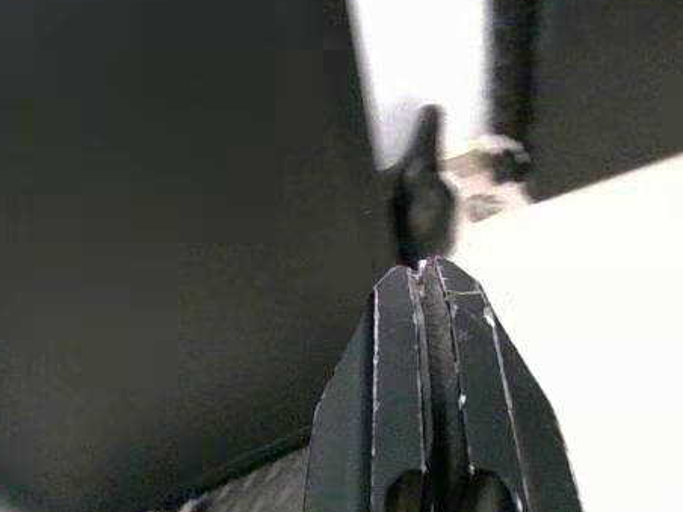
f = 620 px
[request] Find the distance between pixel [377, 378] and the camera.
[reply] 0.078 m
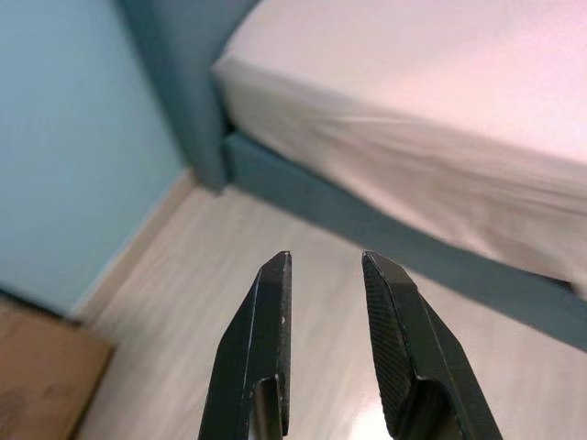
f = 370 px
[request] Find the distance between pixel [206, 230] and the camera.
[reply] 0.836 m
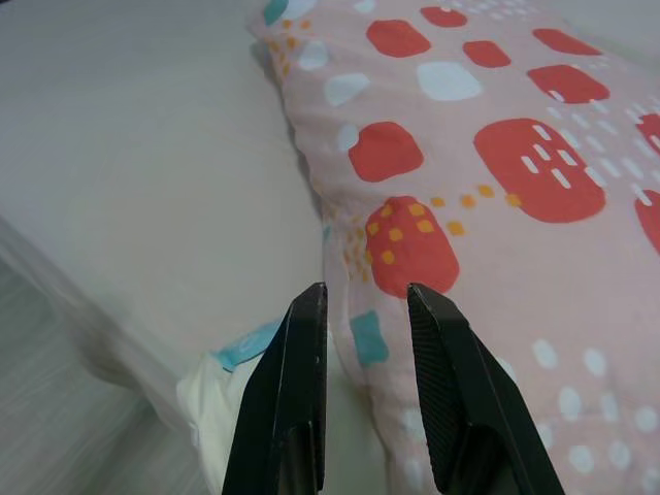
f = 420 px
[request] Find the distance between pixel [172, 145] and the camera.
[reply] 0.513 m
